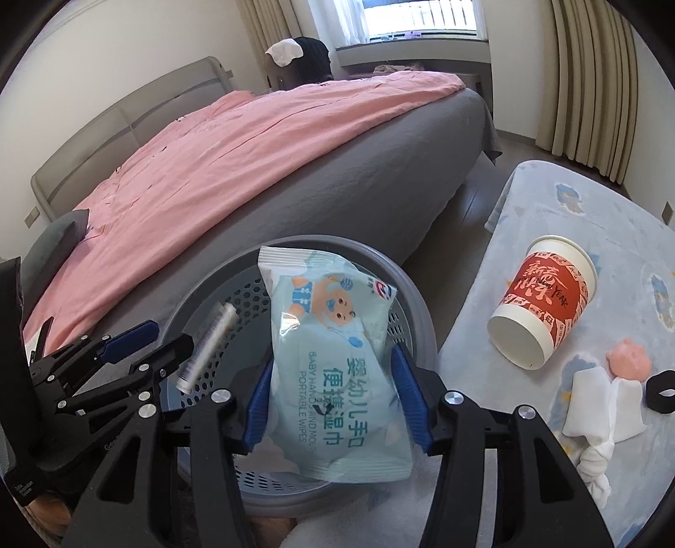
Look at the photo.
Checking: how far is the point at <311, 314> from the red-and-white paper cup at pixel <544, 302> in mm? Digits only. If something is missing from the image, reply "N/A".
140
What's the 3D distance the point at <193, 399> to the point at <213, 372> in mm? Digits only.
56
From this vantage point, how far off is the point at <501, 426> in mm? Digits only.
64
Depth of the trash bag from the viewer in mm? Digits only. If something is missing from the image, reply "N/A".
N/A
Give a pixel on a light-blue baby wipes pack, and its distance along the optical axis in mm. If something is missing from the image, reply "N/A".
<333, 358>, 97 millimeters
